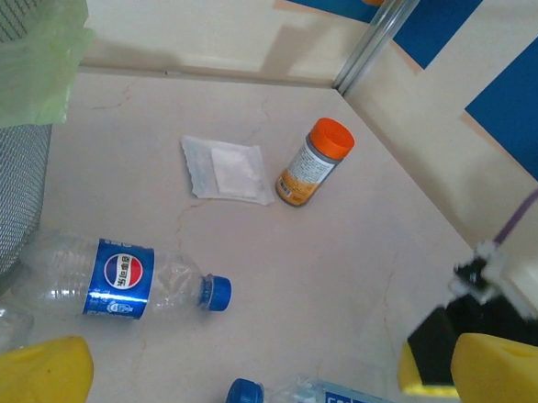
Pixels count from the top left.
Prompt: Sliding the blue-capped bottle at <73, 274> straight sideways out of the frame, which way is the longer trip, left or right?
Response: right

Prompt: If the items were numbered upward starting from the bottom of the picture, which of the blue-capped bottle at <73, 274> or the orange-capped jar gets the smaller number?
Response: the blue-capped bottle

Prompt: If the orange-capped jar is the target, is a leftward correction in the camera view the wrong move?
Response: yes

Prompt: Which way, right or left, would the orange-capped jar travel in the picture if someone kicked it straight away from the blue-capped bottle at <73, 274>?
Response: right

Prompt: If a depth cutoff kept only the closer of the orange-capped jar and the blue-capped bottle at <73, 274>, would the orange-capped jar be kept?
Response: no

